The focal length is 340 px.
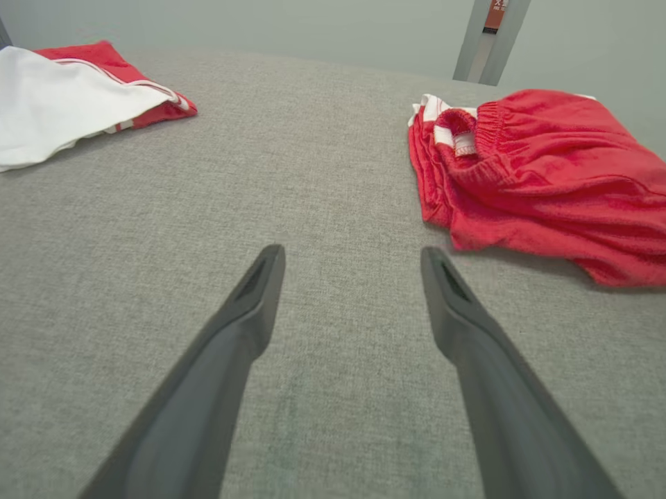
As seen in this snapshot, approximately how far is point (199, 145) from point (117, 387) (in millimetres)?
168

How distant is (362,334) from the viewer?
0.165 metres

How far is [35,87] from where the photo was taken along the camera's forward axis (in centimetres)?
23.6

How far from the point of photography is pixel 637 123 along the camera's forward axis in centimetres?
36.2

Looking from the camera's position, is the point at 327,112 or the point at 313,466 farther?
the point at 327,112

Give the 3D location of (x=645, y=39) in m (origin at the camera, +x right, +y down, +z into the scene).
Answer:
(0.604, -0.405, 0.595)

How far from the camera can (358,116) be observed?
0.967ft

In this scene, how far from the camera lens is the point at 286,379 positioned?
0.152m

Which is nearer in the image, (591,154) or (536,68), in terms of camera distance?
(591,154)

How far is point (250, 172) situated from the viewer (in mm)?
231

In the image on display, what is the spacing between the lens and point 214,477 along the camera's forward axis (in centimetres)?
6.5

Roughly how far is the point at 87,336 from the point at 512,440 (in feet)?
0.575

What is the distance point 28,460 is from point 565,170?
0.961ft

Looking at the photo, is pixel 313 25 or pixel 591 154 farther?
pixel 313 25

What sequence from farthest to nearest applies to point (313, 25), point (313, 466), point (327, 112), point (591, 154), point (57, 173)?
point (313, 25), point (327, 112), point (57, 173), point (591, 154), point (313, 466)

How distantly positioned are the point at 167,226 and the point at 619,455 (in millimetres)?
250

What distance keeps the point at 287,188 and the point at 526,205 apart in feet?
0.471

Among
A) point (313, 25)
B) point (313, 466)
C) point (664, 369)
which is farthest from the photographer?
point (313, 25)

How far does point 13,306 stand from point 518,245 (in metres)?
0.260

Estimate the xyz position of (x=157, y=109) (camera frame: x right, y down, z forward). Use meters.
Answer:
(-0.135, -0.107, 0.256)

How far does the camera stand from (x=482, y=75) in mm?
685

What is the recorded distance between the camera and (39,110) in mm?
231

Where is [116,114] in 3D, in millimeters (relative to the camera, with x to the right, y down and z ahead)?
(-156, -98, 241)
